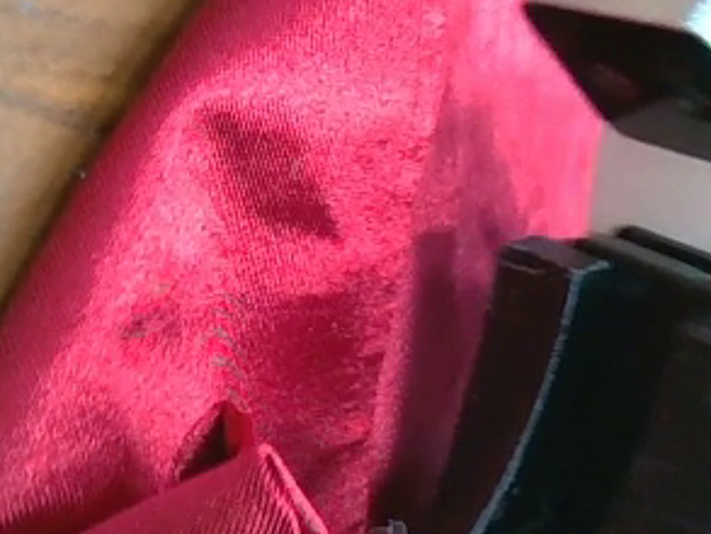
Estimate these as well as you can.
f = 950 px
Query: Report the depth value at the surface at (328, 377). Use mm.
Result: 164 mm
Query: I need to know which is nearer the camera, the surface at (333, 309) or the surface at (513, 110).
Result: the surface at (333, 309)
Query: How far away does the surface at (544, 350) sit from the point where this was shot in mm?
Result: 167 mm
Query: What distance is there between the surface at (328, 377) and the surface at (569, 379) in mm?
Result: 43 mm
Query: Any idea how far the surface at (544, 350) is from the surface at (333, 309) in mm?
Result: 38 mm
Query: From this vantage point, how far off is the surface at (408, 265) in mm?
Result: 185 mm
